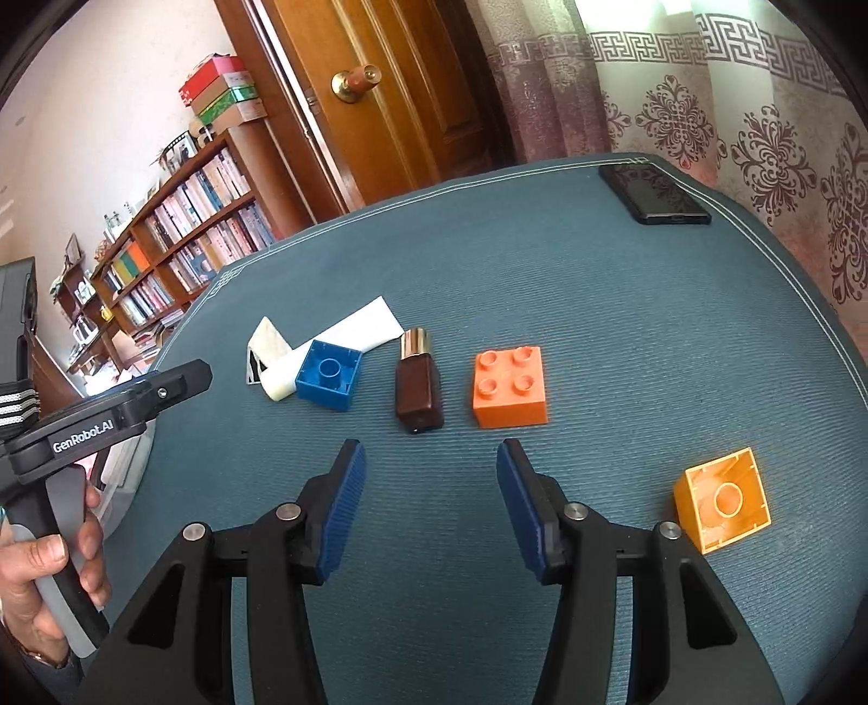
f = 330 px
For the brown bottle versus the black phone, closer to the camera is the brown bottle.
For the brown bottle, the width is 0.9 inches.
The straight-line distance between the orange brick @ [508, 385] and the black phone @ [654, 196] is 10.4 inches.
